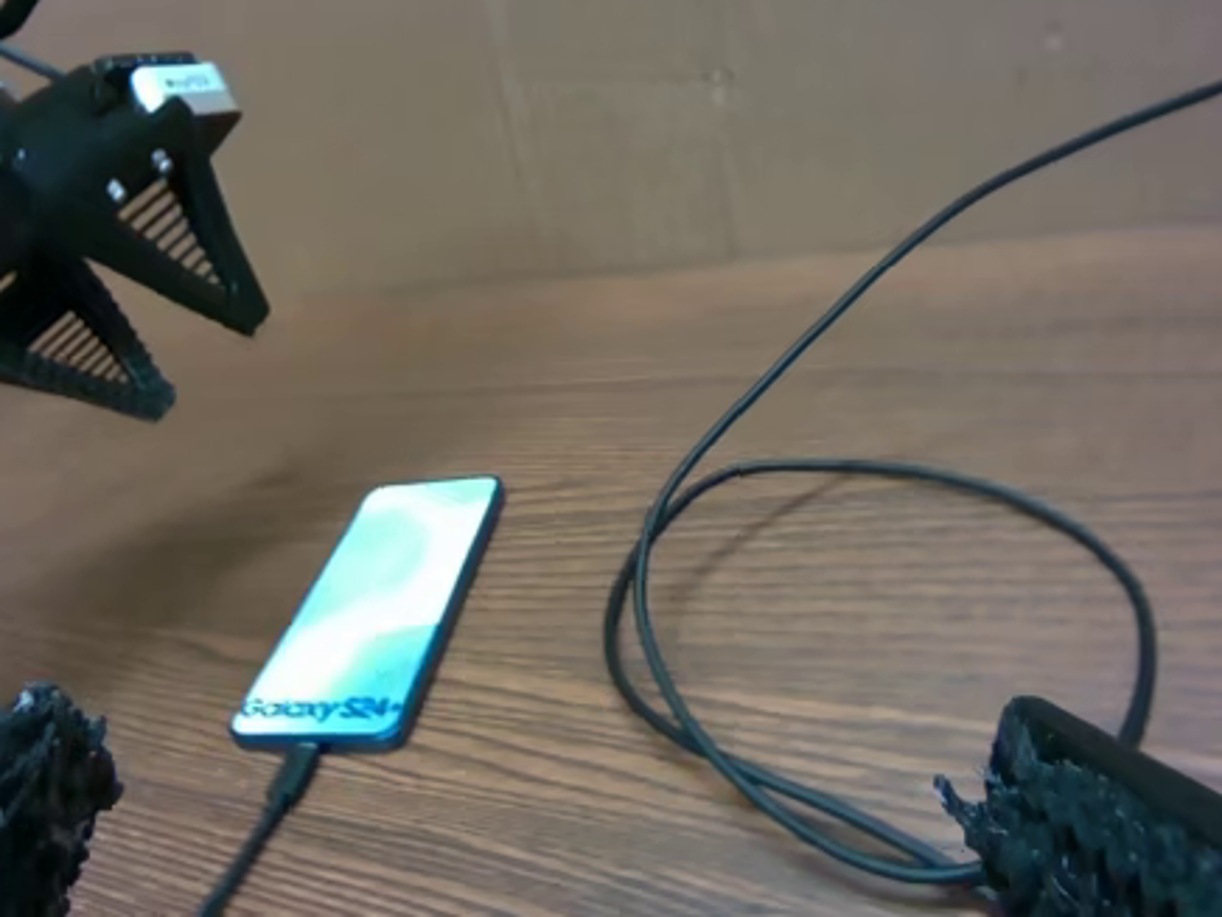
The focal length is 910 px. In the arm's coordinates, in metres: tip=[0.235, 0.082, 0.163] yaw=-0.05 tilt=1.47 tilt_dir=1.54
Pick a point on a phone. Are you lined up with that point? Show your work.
Phone: pixel (346, 677)
Where the gripper would land if lowered vertically: below the picture
Offset right in the picture ≈ -0.123 m
Offset up in the picture ≈ 0.189 m
Picture right, in the arm's axes = (cos(yaw), sin(yaw)) = (cos(-0.05), sin(-0.05)) = (0.999, -0.050)
Picture up, in the arm's axes = (-sin(yaw), cos(yaw)) = (0.050, 0.999)
Move = offset right × picture right + offset up × picture up = -0.123 × (0.999, -0.050) + 0.189 × (0.050, 0.999) = (-0.113, 0.195) m
Goal = tip + move = (0.235, 0.082) + (-0.113, 0.195) = (0.122, 0.277) m
Distance to move = √((-0.113)² + 0.195²) = 0.225 m
Lined up (within 0.02 m)? 0.225 ≥ 0.02, so no
